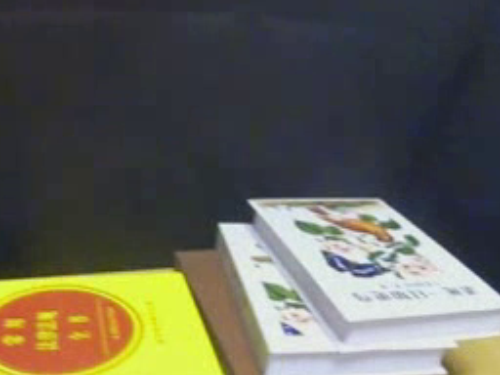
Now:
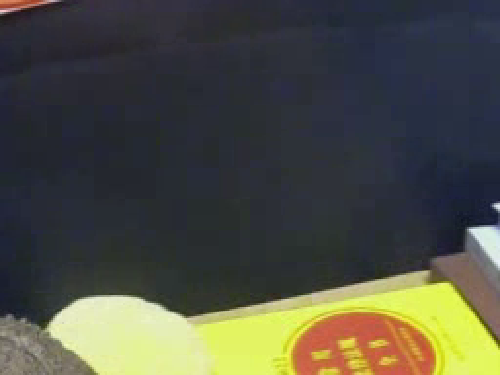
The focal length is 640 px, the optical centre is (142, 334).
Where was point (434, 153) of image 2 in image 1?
[211, 150]
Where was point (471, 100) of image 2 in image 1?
[250, 95]
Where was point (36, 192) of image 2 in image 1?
out of view
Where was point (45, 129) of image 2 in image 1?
out of view
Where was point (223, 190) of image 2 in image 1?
out of view
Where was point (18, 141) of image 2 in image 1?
out of view
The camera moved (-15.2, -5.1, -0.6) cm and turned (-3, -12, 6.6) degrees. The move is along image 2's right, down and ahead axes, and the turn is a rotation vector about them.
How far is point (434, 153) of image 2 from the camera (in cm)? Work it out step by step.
In image 1: (211, 150)
Lens distortion: too large to triangulate
Depth by eye ≈ 62.9 cm
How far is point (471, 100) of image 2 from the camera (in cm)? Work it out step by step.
In image 1: (250, 95)
Lens distortion: too large to triangulate
Depth by eye ≈ 58.9 cm
